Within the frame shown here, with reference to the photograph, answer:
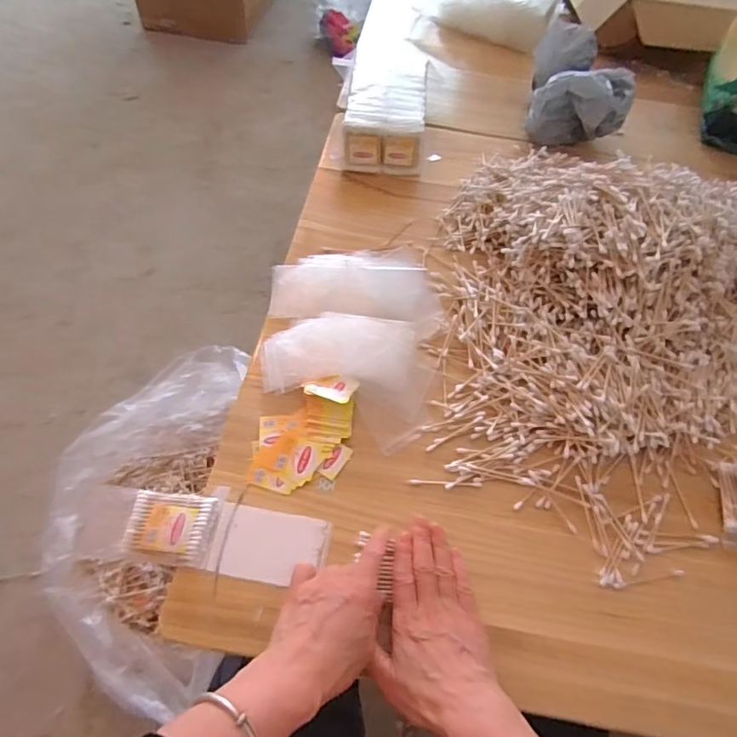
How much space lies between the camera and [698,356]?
1.805ft

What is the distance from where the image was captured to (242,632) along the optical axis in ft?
1.45

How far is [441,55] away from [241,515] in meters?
0.97

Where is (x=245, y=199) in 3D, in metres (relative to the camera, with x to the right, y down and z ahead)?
(-0.373, -0.513, 1.551)

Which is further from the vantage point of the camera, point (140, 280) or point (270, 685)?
point (140, 280)

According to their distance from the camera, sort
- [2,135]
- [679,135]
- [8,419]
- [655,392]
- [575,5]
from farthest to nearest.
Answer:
[2,135] → [8,419] → [575,5] → [679,135] → [655,392]

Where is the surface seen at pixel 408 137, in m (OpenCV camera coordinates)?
(0.055, -0.316, 0.699)

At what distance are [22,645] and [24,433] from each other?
538 mm

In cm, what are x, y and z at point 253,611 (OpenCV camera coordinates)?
(-10.1, 21.3, 44.7)

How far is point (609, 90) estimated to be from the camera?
72.4 centimetres

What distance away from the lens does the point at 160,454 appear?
932 mm

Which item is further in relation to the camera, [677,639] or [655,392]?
[655,392]

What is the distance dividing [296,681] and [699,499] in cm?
41.7

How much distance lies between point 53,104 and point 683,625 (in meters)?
2.00

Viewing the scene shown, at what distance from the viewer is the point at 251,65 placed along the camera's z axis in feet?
5.73

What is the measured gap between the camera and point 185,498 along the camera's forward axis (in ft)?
1.58

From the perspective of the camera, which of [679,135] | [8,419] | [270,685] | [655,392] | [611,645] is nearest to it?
[270,685]

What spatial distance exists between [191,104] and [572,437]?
1633 millimetres

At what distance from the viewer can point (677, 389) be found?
0.53m

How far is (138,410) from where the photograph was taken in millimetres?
935

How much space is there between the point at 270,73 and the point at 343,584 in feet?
6.03

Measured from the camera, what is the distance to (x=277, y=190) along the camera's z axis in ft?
5.27

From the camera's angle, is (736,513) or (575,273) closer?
(736,513)
